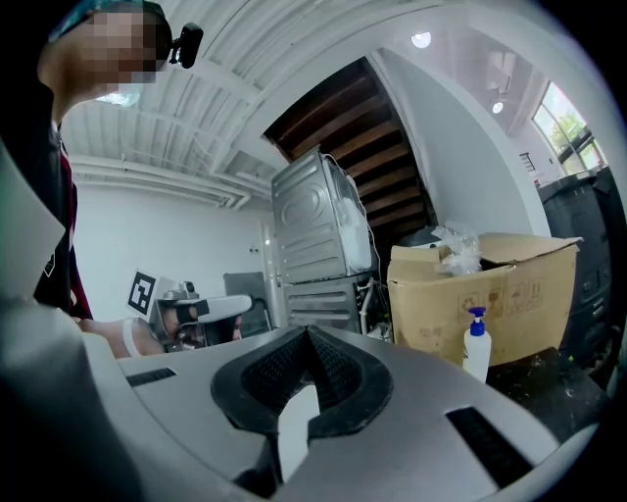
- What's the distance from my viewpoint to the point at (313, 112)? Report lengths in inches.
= 44.5
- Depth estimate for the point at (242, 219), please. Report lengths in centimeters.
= 240.8
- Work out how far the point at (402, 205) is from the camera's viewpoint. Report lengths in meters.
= 1.871
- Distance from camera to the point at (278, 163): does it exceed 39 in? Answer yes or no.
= Yes.
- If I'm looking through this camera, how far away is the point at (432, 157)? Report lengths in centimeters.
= 104.4
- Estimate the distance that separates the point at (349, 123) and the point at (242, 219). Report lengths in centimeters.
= 213.0
